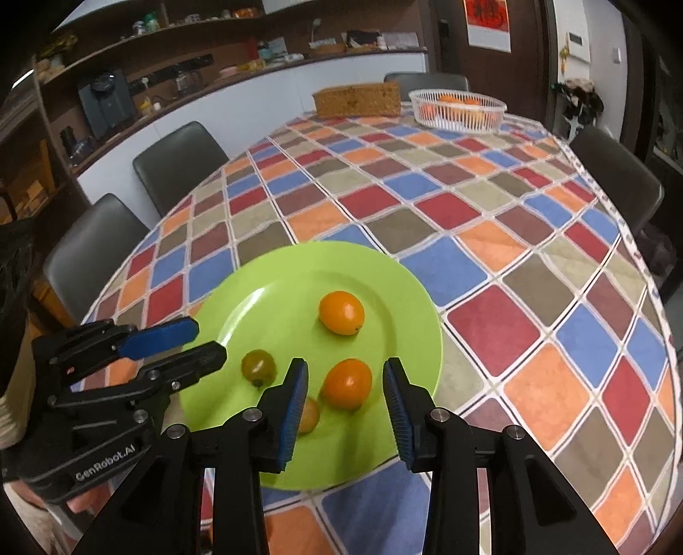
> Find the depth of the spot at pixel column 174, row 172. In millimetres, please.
About 770 mm.
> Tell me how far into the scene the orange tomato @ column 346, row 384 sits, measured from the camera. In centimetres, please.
It's roughly 15.8 cm from the lens.
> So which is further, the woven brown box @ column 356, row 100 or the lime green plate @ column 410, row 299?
Looks like the woven brown box.
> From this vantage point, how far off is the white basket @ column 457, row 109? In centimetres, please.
Estimated at 45.8 cm.
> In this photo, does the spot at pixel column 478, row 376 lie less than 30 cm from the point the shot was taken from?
yes
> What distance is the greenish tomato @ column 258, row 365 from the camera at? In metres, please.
Around 0.178 m.
